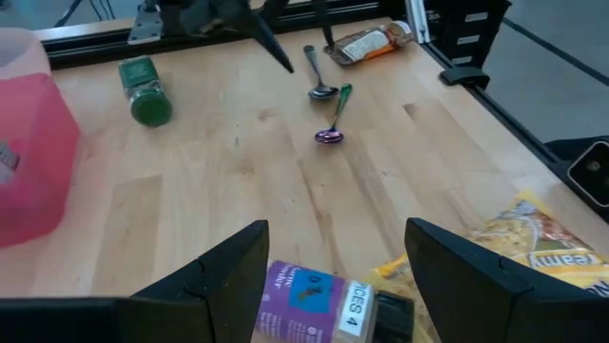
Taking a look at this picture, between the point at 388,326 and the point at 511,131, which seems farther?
the point at 511,131

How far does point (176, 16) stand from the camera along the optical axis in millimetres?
490

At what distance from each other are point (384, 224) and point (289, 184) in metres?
0.097

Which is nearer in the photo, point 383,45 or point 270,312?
point 270,312

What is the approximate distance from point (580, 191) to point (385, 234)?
0.577 ft

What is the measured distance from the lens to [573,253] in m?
0.184

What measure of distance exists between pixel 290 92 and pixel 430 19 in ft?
1.138

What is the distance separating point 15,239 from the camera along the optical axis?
267 mm

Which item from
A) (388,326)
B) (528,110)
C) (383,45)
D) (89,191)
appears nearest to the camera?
(388,326)

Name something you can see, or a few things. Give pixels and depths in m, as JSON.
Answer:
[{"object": "worktop", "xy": [219, 181], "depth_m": 0.307}, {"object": "purple-labelled jar", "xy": [319, 304], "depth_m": 0.177}]

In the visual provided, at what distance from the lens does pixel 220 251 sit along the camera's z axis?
7.9 centimetres

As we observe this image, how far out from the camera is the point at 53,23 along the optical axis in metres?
2.721

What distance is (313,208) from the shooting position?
0.916 ft

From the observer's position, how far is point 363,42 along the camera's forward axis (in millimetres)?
443

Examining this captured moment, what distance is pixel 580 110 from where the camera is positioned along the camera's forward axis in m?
1.541

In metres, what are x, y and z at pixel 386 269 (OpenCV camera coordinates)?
(0.057, 0.068, 0.220)

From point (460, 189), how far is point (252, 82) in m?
0.294

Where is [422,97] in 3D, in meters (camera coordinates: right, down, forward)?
(0.143, -0.095, 0.379)
